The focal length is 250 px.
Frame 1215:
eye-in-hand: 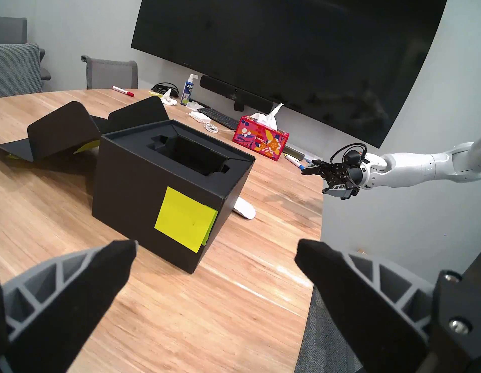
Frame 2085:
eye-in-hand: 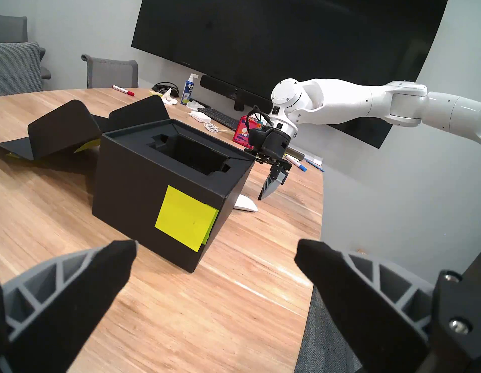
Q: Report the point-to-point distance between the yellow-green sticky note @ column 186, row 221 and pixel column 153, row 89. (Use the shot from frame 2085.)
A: 144.2 centimeters
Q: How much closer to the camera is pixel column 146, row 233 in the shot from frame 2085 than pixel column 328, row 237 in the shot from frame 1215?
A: 133.0 centimeters
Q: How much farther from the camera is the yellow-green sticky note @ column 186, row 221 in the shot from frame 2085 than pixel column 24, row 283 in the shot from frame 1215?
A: 28.7 centimeters
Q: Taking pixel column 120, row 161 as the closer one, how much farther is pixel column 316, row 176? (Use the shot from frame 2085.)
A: 81.6 centimeters
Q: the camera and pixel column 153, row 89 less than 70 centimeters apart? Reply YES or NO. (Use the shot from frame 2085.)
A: NO
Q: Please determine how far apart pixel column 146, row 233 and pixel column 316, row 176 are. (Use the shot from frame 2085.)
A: 93.8 centimeters
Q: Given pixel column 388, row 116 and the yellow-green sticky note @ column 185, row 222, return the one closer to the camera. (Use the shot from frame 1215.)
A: The yellow-green sticky note @ column 185, row 222
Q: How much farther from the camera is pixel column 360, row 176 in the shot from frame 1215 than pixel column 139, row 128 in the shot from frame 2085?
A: 27.1 centimeters
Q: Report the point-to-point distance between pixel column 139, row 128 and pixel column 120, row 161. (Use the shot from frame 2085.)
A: 11.0 centimeters
